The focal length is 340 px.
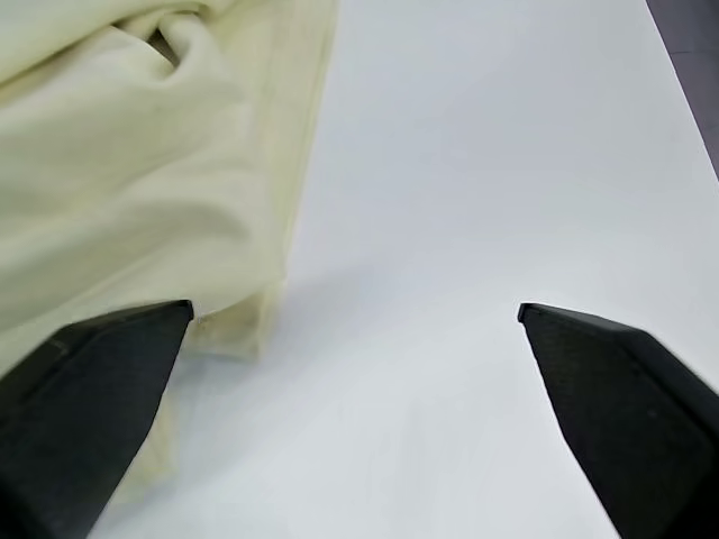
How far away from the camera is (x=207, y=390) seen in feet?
0.413

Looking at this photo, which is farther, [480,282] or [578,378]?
[480,282]

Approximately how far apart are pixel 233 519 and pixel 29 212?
132mm

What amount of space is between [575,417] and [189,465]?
0.121 metres

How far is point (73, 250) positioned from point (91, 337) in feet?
0.247

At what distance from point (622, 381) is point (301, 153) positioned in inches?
5.72

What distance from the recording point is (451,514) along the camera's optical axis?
15.2cm

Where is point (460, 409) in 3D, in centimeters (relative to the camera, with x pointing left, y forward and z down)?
(-4.8, 16.3, 5.8)

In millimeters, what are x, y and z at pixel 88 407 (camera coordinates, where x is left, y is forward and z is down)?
(50, 63, 22)

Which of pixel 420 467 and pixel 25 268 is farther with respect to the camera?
pixel 420 467

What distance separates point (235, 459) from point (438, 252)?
0.129 metres

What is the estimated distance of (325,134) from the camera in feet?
0.538

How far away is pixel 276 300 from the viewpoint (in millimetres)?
140

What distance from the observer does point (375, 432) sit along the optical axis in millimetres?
147

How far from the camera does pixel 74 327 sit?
6.7 centimetres

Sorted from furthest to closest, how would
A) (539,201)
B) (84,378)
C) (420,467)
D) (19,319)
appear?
(539,201)
(420,467)
(19,319)
(84,378)

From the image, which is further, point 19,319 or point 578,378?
point 19,319

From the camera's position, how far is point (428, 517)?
0.486 ft

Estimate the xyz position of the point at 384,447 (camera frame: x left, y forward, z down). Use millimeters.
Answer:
(-11, 147, 69)

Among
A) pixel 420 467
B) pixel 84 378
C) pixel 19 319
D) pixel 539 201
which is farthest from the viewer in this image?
pixel 539 201

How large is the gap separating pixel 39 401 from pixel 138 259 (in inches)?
2.63

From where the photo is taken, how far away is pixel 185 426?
0.122 metres

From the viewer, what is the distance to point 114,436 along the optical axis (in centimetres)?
6.9
